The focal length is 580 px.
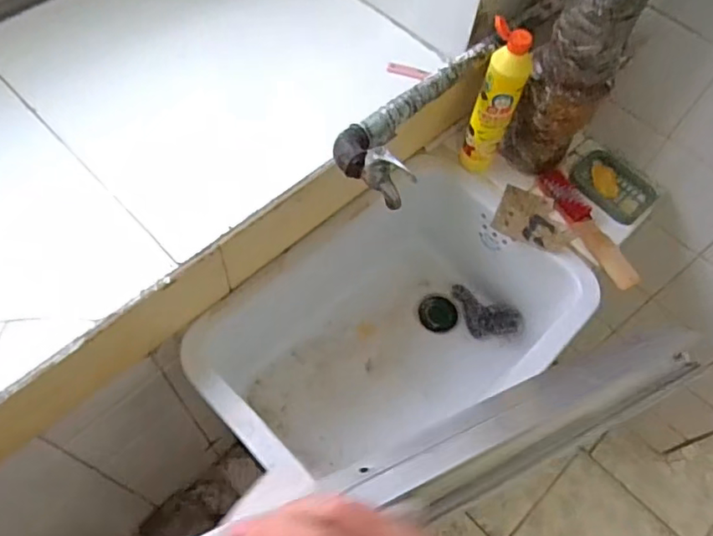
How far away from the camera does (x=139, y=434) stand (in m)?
0.939

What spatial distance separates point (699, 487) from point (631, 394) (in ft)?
3.522

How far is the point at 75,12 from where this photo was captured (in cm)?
91.3

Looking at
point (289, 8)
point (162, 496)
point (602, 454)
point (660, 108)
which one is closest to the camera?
point (660, 108)

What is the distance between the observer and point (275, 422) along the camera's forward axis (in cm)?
90.0

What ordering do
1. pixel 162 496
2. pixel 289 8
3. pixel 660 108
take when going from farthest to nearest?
pixel 162 496
pixel 289 8
pixel 660 108

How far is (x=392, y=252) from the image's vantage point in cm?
103.1

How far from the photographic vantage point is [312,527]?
32.1 cm

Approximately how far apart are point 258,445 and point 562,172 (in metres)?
0.607

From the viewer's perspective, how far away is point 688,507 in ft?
4.475

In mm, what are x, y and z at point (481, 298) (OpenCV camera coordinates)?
(215, 52, 1001)

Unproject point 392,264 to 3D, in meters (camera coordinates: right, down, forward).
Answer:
(0.063, -0.007, 1.038)

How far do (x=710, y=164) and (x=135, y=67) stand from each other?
0.914 meters

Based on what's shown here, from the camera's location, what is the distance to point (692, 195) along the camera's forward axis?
0.913 meters

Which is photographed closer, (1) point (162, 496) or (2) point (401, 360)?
(2) point (401, 360)

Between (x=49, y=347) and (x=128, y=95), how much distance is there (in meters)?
0.486

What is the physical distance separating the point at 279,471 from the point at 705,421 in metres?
1.042

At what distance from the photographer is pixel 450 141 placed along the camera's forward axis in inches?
37.51

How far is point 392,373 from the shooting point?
3.156ft

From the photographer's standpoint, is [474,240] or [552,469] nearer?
[474,240]

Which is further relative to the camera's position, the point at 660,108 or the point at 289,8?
the point at 289,8

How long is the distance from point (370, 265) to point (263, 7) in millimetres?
476

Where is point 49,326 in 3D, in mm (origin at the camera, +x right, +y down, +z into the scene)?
(-352, 67, 670)
